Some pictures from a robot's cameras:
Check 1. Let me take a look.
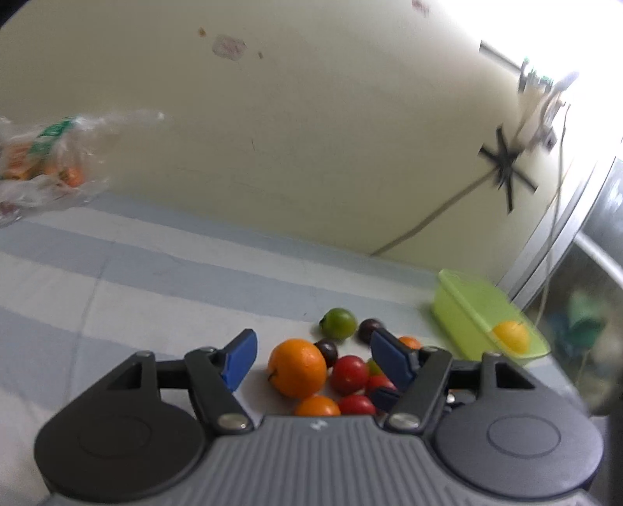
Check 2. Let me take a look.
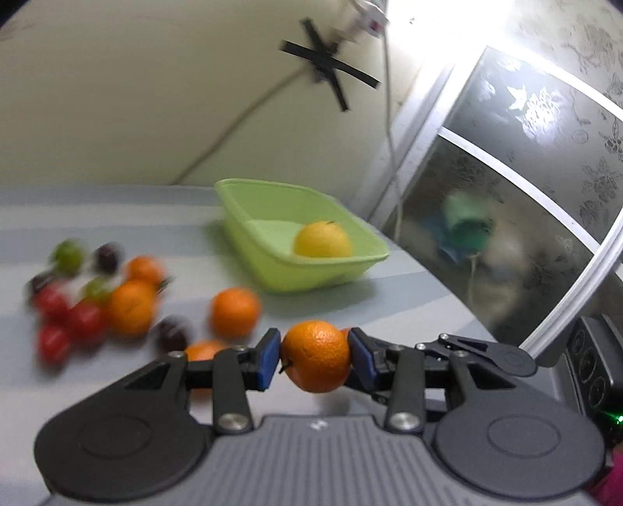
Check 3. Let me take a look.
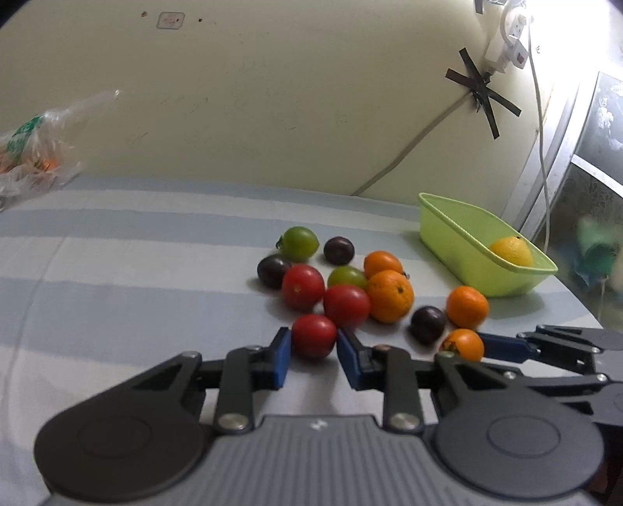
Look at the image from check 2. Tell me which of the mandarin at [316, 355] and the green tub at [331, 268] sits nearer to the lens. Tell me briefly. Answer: I'd say the mandarin.
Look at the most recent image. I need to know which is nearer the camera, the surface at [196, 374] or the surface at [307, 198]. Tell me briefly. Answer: the surface at [196, 374]
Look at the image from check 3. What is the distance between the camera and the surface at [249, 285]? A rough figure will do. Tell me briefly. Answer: Roughly 0.20 meters.
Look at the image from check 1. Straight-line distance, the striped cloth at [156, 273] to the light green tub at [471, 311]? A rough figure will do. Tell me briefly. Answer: Estimated: 0.34 meters.
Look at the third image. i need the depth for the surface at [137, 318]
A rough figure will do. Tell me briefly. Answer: The camera is 0.15 meters from the surface at [137, 318].
